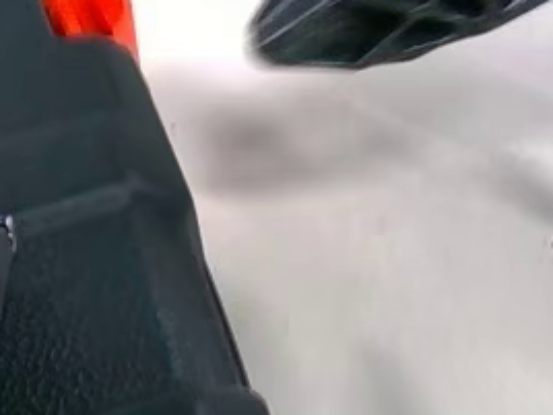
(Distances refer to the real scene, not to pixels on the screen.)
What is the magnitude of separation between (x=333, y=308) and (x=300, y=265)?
0.045 ft

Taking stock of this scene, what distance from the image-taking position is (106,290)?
0.10 meters

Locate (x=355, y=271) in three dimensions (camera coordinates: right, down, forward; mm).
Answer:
(18, 15, 192)

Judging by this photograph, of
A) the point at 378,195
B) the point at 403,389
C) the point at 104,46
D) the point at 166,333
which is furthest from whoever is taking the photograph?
the point at 378,195

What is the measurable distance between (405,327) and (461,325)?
1.3 cm

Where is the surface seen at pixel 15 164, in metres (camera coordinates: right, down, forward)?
(-0.036, -0.006, 0.111)

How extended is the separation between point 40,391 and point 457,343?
0.11 m

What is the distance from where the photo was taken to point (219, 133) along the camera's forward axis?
0.22 meters

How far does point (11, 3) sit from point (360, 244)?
0.10 m

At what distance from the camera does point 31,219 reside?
105 mm

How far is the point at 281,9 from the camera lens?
134 mm

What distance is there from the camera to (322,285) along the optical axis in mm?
189

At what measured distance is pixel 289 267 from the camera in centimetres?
19.1

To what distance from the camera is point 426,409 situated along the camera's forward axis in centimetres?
17.0

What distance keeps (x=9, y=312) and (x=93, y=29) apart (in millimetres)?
60

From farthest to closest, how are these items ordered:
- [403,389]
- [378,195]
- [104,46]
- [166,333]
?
[378,195]
[403,389]
[104,46]
[166,333]

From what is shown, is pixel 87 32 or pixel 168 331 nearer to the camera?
pixel 168 331

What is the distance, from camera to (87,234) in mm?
105

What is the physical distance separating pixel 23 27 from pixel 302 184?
0.312 ft

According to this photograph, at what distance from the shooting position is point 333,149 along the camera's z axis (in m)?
0.22

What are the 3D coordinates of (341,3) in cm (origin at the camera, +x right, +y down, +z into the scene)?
(1.0, -3.2, 12.9)

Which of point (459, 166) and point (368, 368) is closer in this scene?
point (368, 368)

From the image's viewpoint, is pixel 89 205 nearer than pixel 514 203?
Yes
